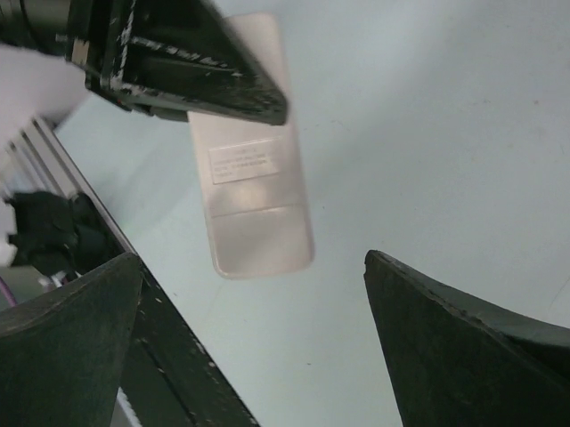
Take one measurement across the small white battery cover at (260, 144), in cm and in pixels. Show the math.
Real size ≈ 5.2 cm
Endpoints: (196, 154), (297, 139)
Apparent size = √((297 - 196)² + (154 - 139)²) = 102 px
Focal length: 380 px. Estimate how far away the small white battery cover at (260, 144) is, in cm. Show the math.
Depth = focal length × real size / apparent size = 380 × 5.2 / 102 = 19.4 cm
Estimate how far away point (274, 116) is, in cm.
18.5
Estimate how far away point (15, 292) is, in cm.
58.5
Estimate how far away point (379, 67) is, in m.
0.474
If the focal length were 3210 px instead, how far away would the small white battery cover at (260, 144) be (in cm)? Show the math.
Depth = focal length × real size / apparent size = 3210 × 5.2 / 102 = 163.6 cm
